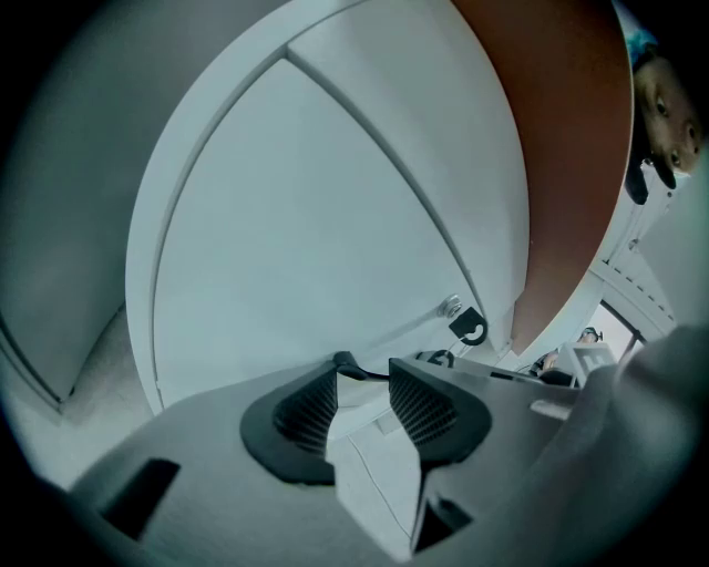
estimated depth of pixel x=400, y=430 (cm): 62.2
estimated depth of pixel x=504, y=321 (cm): 28.9
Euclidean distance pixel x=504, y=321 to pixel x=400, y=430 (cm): 72.2
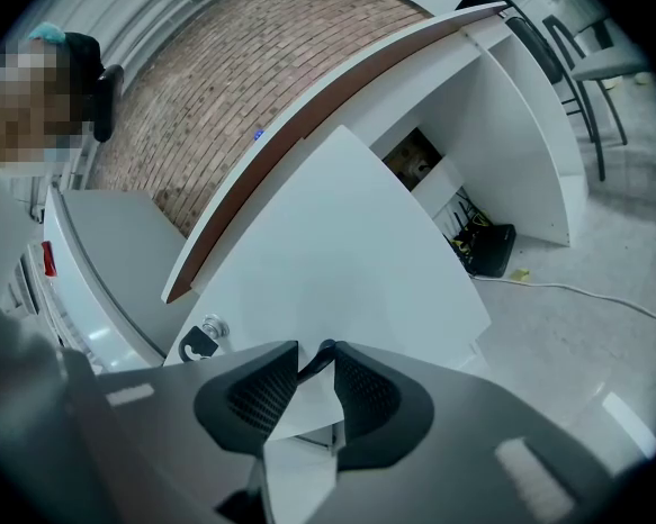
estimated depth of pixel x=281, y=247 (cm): 10.5
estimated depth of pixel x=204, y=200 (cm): 70.9
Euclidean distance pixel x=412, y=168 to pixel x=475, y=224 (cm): 42.3
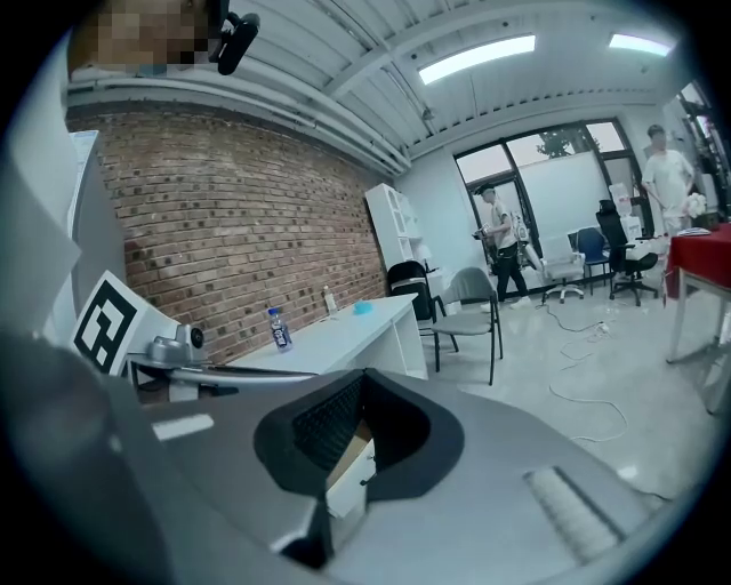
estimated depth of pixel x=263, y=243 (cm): 97.8
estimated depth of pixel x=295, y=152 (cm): 126.6
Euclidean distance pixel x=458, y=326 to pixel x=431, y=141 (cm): 298.1
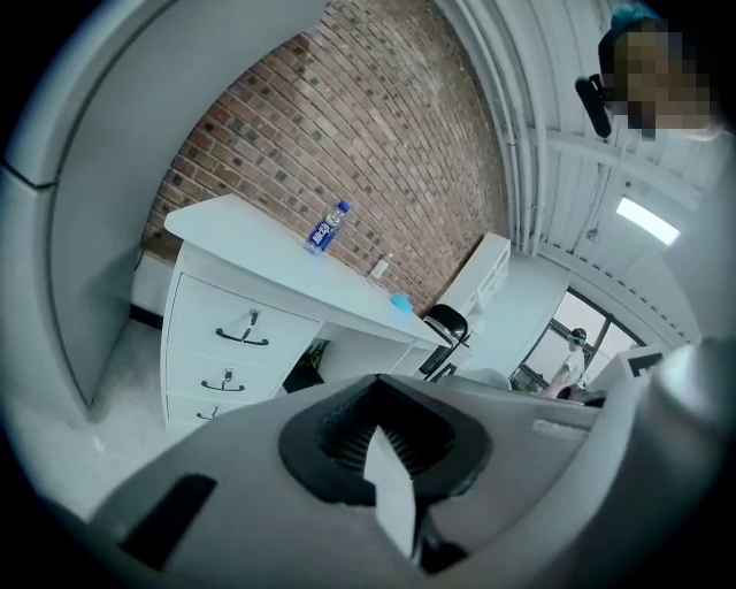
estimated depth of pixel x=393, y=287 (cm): 132.4
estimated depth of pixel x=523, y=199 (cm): 153.8
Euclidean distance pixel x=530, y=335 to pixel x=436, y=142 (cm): 268.2
